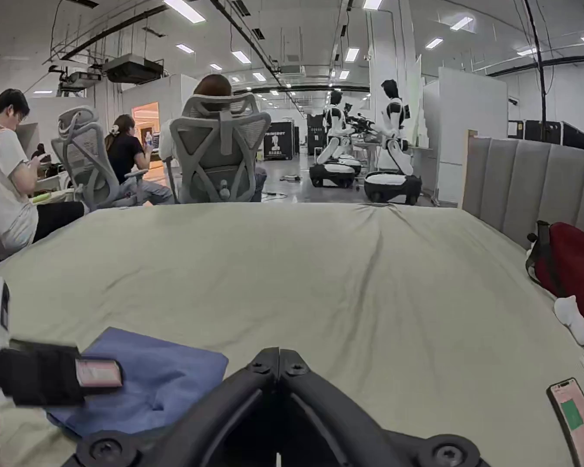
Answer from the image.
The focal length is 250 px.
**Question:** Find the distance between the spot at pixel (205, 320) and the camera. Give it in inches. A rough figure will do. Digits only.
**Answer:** 15

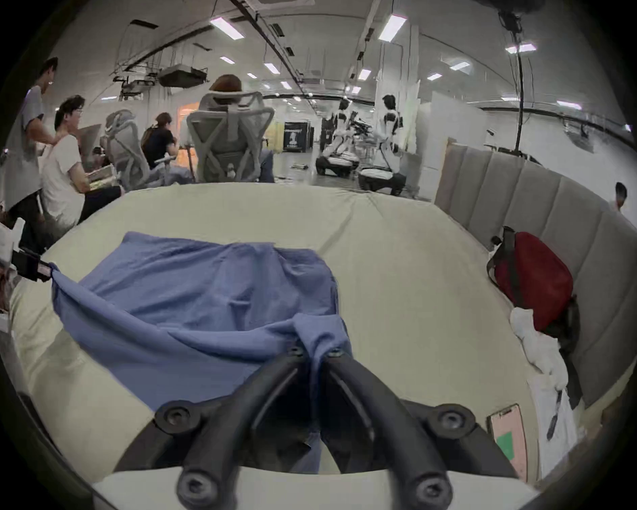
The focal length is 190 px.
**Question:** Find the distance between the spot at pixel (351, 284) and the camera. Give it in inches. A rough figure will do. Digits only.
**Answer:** 14

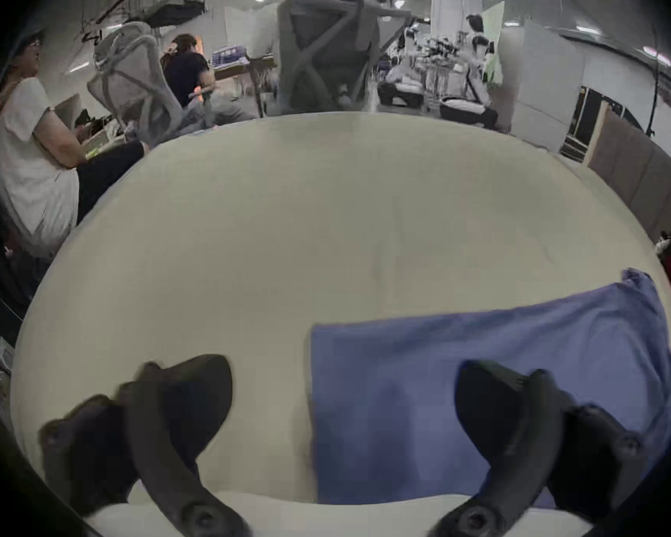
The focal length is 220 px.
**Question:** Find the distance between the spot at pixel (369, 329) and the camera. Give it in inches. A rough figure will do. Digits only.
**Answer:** 6

